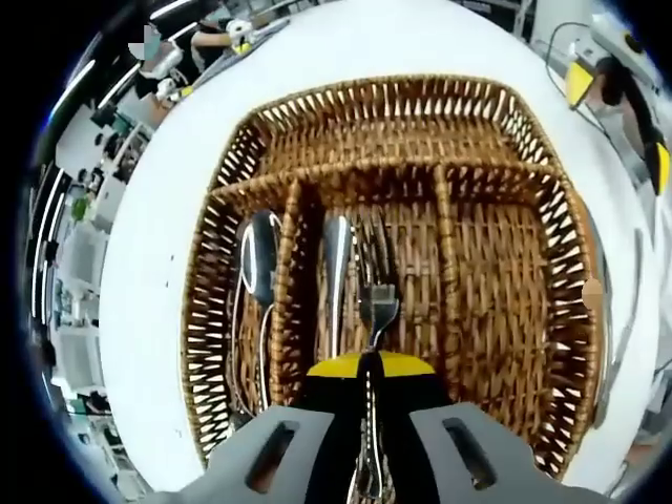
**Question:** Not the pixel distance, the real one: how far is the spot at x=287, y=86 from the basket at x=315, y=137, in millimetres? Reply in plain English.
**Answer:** Estimated: 165 millimetres.

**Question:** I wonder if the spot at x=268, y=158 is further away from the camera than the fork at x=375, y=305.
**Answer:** yes

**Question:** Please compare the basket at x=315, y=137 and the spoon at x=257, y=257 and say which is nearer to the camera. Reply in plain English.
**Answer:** The spoon is nearer.

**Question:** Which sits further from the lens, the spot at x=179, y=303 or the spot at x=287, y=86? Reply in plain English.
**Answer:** The spot at x=287, y=86 is farther.

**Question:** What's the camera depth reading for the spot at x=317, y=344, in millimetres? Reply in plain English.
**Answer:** 136 millimetres.

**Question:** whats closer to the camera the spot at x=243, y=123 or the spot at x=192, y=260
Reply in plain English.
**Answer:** The spot at x=192, y=260 is nearer.

